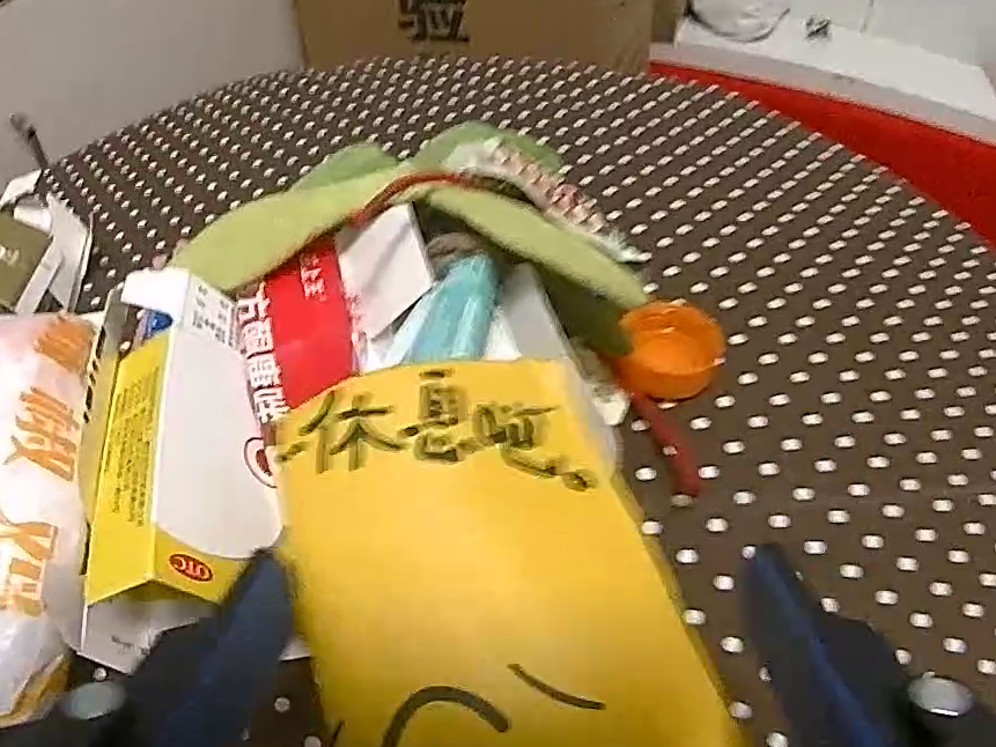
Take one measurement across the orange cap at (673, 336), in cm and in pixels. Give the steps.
Physical size ≈ 3.1 cm
Edges: (654, 401), (684, 301)
Size in the image = √((684 − 654)² + (401 − 301)²) = 104 px
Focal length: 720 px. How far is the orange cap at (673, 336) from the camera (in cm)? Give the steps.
Distance = focal length × physical size / size in the image = 720 × 3.1 / 104 = 21.5 cm
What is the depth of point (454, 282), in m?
0.172
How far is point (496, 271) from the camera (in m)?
0.175
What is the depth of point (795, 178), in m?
0.280
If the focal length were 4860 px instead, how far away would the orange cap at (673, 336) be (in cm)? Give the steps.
Distance = focal length × physical size / size in the image = 4860 × 3.1 / 104 = 144.9 cm
